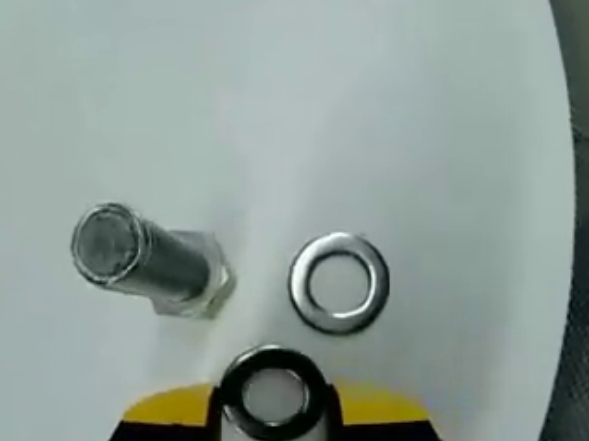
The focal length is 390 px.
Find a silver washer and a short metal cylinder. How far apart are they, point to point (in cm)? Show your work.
Silver washer: at (335, 244), depth ≈ 14.5 cm
Short metal cylinder: at (124, 253), depth ≈ 8.0 cm
Gap across the image ≈ 5.6 cm
Depth gap = 14.5 - 8.0 = 6.5 cm
Distance = √(gap across the image² + depth gap²) = √(5.6² + 6.5²) = 8.6 cm
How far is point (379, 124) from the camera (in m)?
0.156
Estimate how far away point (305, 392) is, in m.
0.127
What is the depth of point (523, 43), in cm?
16.2
